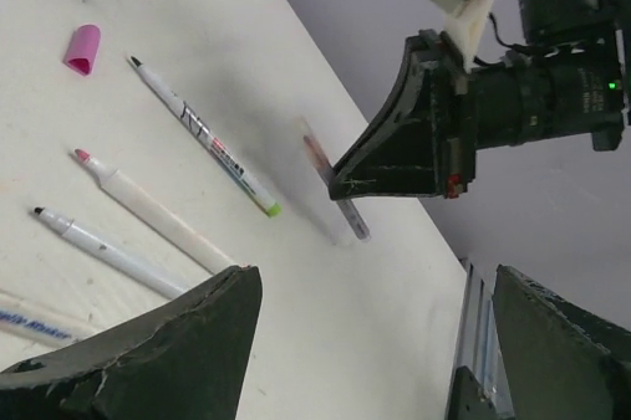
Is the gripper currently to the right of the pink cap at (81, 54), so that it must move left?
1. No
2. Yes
2
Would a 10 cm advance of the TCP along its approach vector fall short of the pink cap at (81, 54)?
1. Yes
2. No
1
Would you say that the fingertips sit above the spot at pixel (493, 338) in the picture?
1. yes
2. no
1
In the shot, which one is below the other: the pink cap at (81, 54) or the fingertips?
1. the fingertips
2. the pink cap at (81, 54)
1
